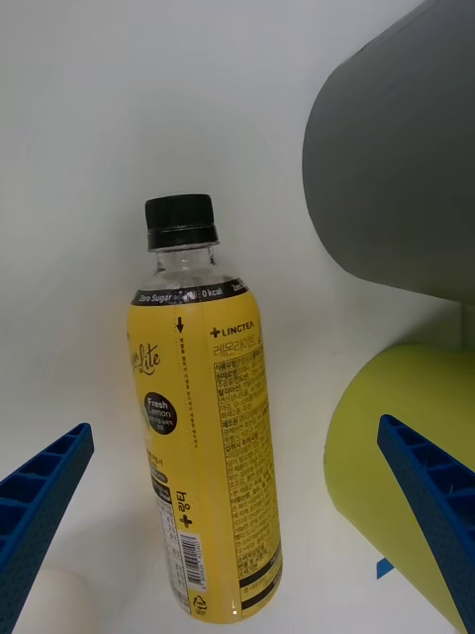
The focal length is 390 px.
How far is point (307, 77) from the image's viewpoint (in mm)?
234

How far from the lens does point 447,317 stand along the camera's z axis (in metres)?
0.340

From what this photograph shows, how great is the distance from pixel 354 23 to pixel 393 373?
9.11 inches

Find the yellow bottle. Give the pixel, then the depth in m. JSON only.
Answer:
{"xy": [207, 446], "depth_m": 0.167}

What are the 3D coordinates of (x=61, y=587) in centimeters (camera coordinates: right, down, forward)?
(-9.4, 14.6, 20.7)

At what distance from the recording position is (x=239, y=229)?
227 mm

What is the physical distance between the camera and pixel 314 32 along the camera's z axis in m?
0.232

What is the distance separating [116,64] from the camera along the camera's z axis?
0.598ft

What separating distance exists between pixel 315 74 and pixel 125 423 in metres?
0.235

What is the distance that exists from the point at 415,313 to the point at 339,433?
4.68 inches

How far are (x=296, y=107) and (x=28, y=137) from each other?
151 mm

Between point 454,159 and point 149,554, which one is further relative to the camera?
point 149,554

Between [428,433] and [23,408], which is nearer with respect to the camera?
[23,408]

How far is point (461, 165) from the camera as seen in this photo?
142mm

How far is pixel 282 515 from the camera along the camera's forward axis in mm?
278

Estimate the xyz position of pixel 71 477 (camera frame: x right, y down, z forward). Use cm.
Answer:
(-5.4, 5.2, 12.5)

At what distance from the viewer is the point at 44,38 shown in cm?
16.7
